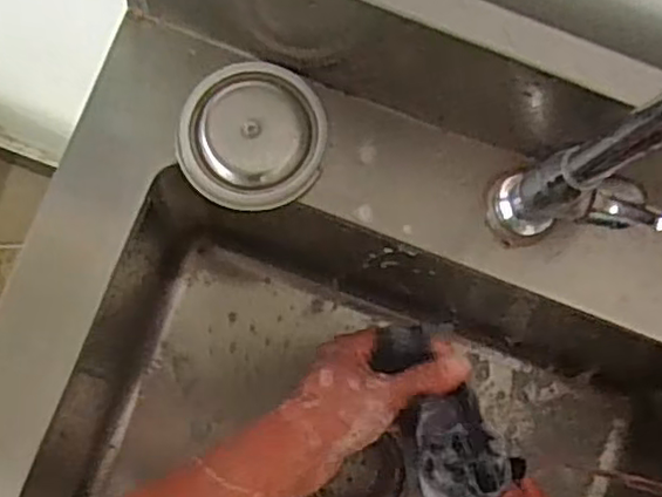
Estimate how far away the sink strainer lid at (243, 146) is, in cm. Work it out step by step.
Endpoints: (176, 136), (328, 136)
True size ≈ 8.5 cm
Size in pixels = 328 - 176 = 152 px
Focal length ≈ 740 px
Depth = focal length · true size / size in pixels = 740 · 8.5 / 152 = 41.4 cm
